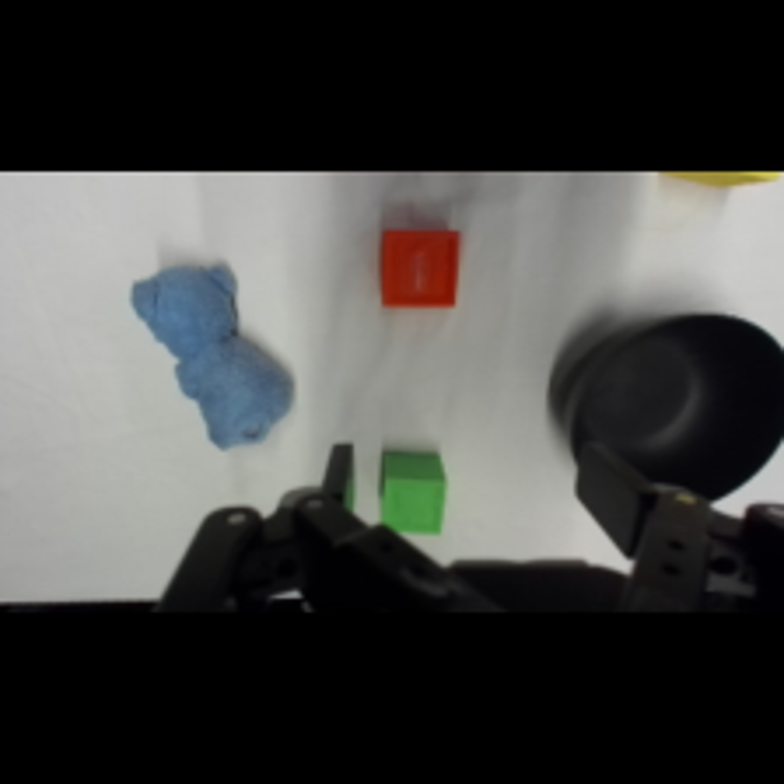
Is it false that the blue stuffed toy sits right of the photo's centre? Yes
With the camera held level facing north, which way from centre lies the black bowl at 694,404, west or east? East
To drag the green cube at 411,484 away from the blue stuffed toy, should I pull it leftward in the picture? No
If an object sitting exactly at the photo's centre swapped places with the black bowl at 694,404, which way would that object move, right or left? Right
